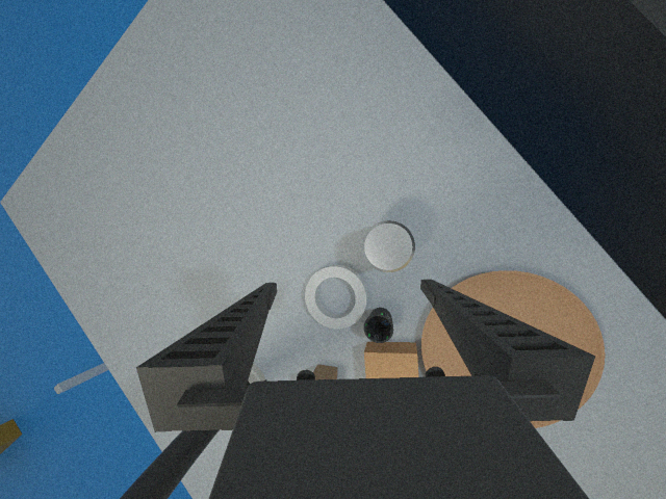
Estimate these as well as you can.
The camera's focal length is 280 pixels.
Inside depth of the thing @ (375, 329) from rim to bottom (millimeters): 53
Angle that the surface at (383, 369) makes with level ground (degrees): 0
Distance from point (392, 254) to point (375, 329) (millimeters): 175
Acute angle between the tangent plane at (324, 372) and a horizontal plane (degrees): 90
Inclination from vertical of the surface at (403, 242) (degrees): 90
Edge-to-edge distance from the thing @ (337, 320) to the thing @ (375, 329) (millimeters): 11
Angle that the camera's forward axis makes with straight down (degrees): 14
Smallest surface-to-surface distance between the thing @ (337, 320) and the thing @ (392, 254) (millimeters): 45
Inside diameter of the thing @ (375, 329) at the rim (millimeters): 43
